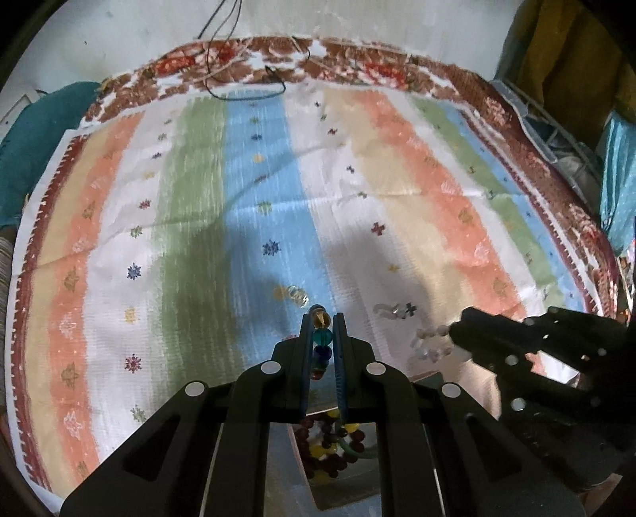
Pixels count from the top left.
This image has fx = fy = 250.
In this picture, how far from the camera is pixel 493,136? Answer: 625 mm.
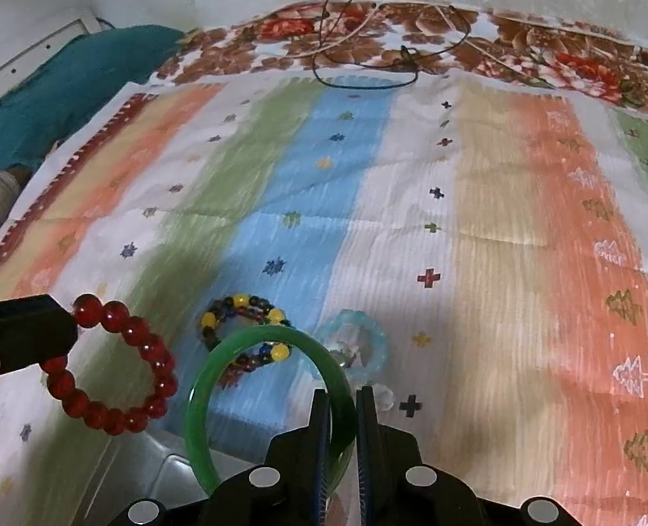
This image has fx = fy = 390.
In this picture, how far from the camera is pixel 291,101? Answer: 602 mm.
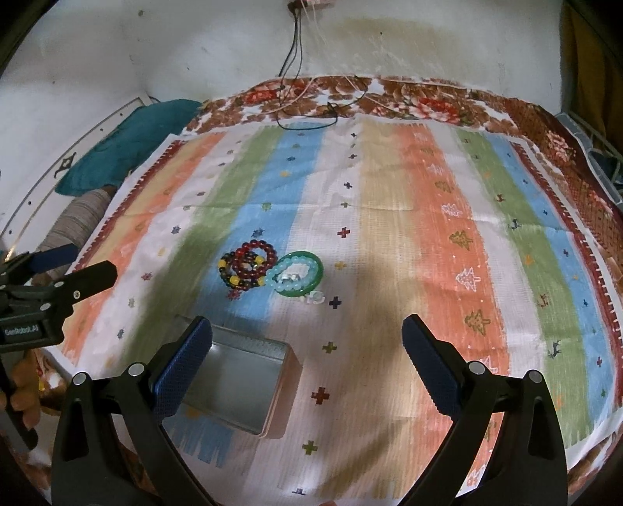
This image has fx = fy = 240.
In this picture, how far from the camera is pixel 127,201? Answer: 554 mm.
